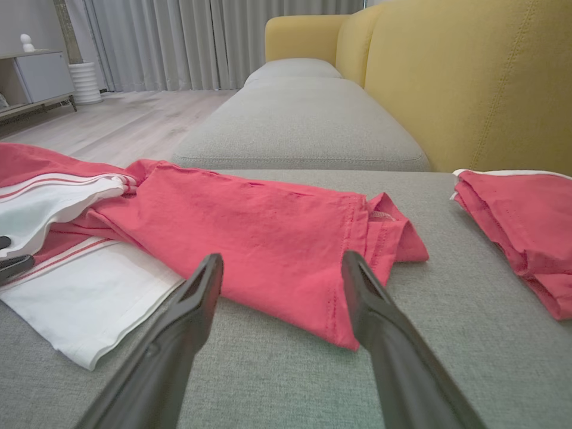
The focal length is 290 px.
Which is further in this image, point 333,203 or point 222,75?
point 222,75

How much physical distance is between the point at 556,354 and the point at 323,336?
0.145 meters

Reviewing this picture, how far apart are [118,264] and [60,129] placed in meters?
2.512

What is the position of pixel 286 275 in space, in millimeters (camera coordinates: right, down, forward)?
(1, 43, 201)

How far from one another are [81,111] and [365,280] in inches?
128.11

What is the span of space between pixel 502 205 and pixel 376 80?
1123 mm

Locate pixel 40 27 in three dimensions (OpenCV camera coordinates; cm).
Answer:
(-219.0, -167.8, 258.2)

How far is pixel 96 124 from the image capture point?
2198mm

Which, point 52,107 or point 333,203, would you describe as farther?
point 52,107

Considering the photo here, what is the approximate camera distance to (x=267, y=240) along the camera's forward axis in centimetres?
22.2

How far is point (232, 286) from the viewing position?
0.190 m

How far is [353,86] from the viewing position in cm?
124.5

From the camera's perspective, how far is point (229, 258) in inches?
8.21

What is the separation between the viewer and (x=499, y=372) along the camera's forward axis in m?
0.161

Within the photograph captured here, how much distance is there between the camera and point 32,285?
0.684ft

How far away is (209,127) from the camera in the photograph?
71.2cm

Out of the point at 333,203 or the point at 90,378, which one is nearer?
the point at 90,378

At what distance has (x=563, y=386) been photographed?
0.154 meters

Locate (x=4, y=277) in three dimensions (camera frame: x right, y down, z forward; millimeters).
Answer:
(-212, 47, 206)

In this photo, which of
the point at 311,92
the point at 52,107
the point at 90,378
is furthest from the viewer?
the point at 52,107

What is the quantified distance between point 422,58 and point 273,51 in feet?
7.070

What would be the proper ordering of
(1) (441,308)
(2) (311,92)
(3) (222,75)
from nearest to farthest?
(1) (441,308), (2) (311,92), (3) (222,75)

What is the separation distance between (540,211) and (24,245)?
0.421m
